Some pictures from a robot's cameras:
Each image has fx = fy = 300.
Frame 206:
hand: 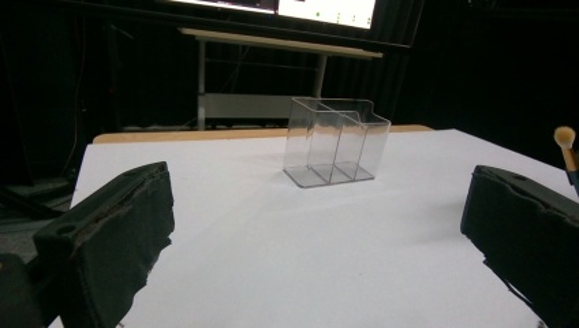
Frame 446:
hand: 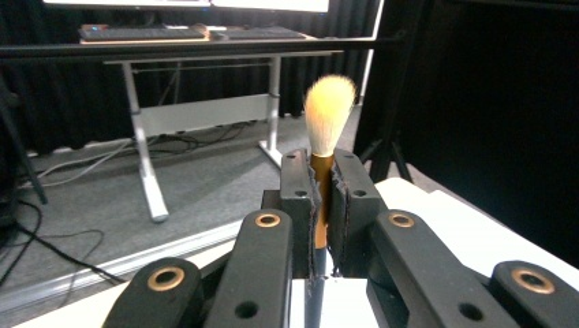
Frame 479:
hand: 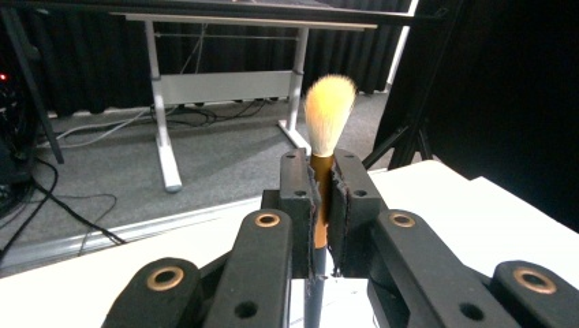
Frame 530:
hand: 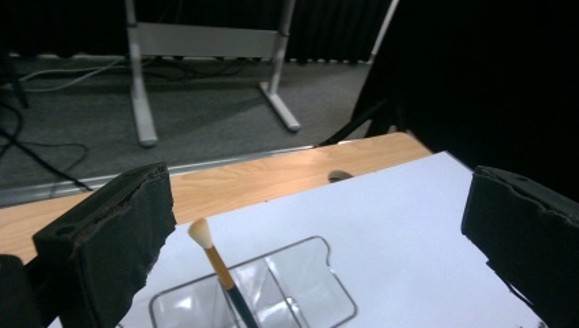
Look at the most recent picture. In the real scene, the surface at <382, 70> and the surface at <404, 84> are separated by 127 mm, point to point.
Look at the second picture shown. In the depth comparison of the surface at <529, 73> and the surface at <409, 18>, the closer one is the surface at <529, 73>.
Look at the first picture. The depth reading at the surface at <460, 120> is 1487 mm.
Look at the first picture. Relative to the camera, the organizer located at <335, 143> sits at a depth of 370 mm.
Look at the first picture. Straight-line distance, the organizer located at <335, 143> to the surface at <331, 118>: 36 mm.
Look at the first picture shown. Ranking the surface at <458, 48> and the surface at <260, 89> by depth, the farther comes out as the surface at <260, 89>.
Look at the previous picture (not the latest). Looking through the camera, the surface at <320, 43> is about 2132 mm away.
